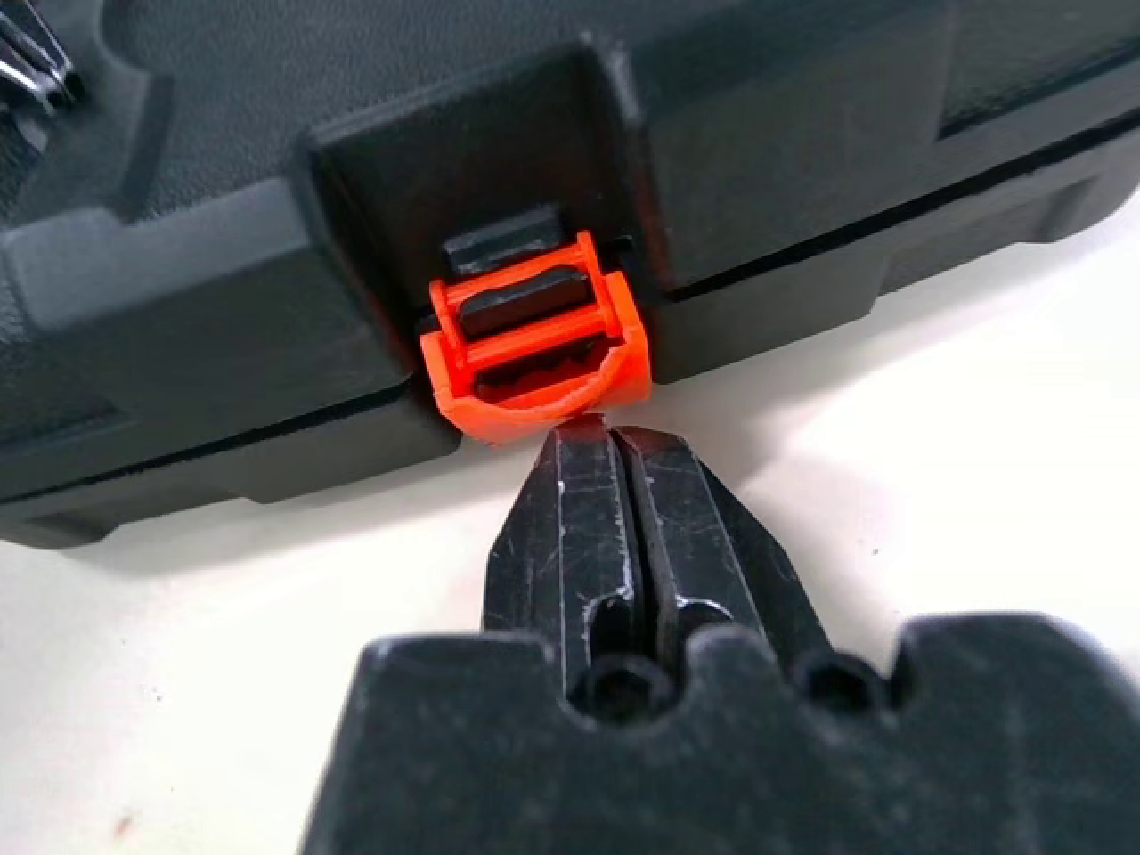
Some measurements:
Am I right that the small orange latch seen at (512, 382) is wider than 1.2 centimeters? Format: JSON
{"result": true}

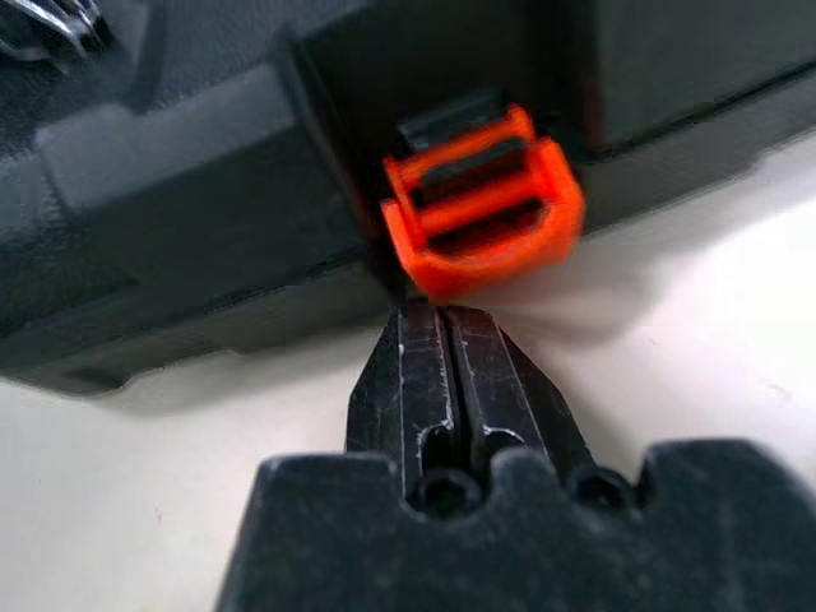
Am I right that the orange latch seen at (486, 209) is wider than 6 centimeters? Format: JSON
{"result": false}

